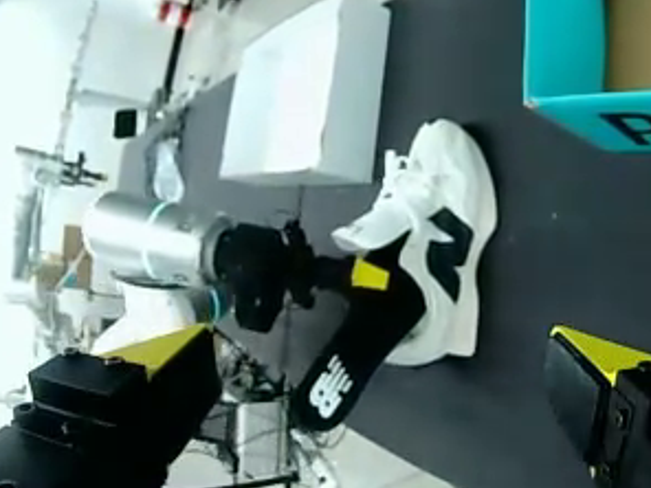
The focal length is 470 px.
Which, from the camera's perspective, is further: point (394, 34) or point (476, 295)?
point (394, 34)

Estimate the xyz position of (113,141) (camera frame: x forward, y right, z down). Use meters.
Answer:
(4.359, -2.202, -0.962)

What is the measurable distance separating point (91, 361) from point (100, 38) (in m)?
5.24

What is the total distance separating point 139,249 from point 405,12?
524mm

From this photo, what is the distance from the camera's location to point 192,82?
4.28 meters

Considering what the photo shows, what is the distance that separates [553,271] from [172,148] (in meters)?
1.41

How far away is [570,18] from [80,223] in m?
4.69

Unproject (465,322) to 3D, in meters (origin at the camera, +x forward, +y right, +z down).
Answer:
(0.502, 0.153, 0.090)

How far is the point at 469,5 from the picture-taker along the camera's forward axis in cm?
54.8

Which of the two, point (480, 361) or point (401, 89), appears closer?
point (480, 361)

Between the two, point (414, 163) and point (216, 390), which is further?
point (414, 163)

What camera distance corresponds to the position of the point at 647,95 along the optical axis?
0.23 m

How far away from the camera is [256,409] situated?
2077 mm

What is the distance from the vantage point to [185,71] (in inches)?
179.85

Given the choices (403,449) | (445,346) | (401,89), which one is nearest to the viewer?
(445,346)

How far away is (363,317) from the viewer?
1.561ft

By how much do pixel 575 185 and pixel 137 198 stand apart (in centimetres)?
51.0

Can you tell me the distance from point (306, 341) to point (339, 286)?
0.34 m

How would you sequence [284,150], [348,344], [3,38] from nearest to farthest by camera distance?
[348,344] < [284,150] < [3,38]

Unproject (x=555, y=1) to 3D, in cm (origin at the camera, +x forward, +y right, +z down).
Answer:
(32.4, 19.5, -20.5)

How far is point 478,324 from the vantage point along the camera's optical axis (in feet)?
1.71

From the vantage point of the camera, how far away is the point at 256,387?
231.4 centimetres

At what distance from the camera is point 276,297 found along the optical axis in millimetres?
496
